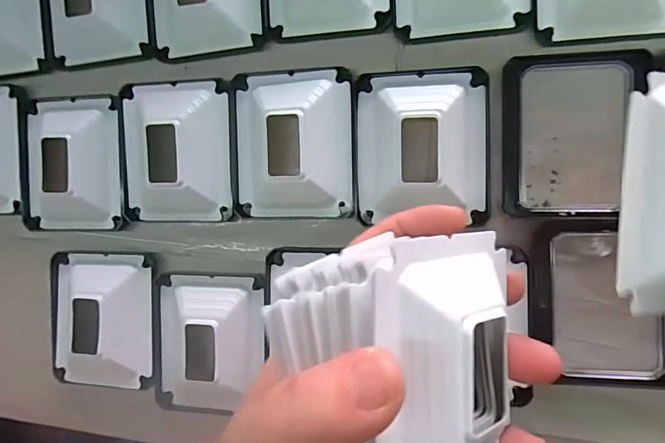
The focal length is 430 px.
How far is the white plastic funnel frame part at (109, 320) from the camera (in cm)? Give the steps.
Edges: (102, 253), (102, 386)
Real size ≈ 7.7 cm
Apparent size = 386 - 253 = 133 px
Depth = focal length · real size / apparent size = 430 · 7.7 / 133 = 24.9 cm
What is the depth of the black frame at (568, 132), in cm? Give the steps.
Edges: (576, 53), (576, 214)
Real size ≈ 7.8 cm
Apparent size = 214 - 53 = 161 px
Depth = focal length · real size / apparent size = 430 · 7.8 / 161 = 20.8 cm
